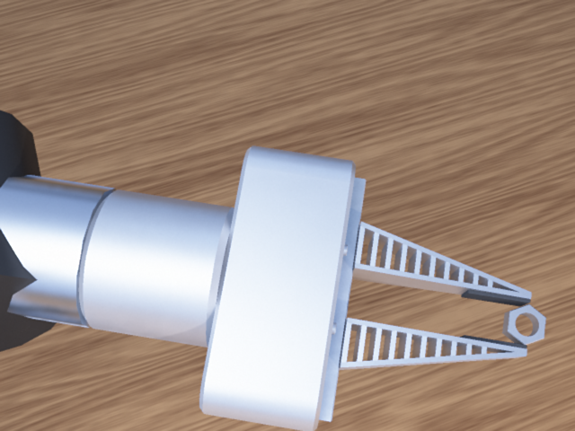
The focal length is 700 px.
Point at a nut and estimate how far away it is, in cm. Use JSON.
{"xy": [534, 317], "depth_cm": 31.2}
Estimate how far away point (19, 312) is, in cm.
30.9
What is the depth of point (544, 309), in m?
0.653
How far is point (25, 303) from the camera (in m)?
0.302
